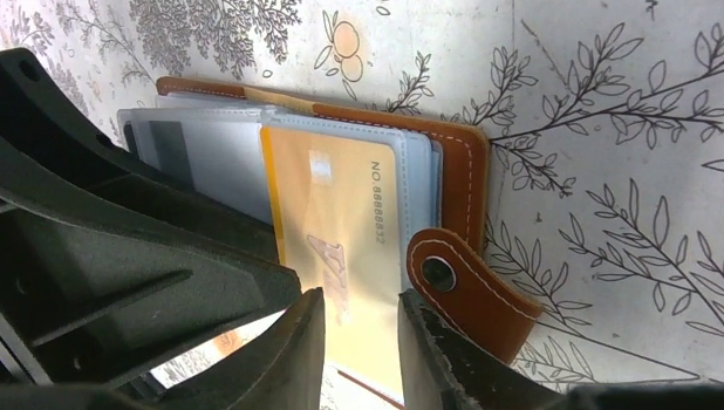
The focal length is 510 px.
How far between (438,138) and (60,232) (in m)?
0.11

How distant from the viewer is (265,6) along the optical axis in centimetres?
16.5

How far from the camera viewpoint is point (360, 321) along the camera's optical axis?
167 millimetres

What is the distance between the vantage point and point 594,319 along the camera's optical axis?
115 millimetres

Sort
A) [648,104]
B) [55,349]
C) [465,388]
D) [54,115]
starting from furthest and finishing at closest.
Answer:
[54,115] > [55,349] > [648,104] > [465,388]

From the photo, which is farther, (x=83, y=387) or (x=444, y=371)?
(x=444, y=371)

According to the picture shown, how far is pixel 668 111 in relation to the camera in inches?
3.66

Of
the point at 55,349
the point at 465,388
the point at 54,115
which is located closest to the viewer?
the point at 465,388

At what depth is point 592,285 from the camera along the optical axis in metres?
0.11

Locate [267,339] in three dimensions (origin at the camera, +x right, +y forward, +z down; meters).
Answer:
(-0.019, 0.101, 0.027)

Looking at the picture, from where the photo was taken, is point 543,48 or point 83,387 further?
point 543,48

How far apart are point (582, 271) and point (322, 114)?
8.6cm

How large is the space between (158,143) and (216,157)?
0.95 inches

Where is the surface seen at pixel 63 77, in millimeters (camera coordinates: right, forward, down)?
(-193, 331, -82)

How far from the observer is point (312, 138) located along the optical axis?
14.9 centimetres

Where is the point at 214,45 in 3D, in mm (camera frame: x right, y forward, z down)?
(-55, 192, -59)

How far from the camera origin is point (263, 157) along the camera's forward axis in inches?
6.53

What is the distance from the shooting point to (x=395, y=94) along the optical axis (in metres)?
0.14

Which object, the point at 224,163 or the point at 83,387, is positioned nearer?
the point at 83,387

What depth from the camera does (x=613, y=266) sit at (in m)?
0.11

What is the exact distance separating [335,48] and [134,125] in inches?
3.24

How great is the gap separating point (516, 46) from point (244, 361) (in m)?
0.09

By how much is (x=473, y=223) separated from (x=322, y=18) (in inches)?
2.88
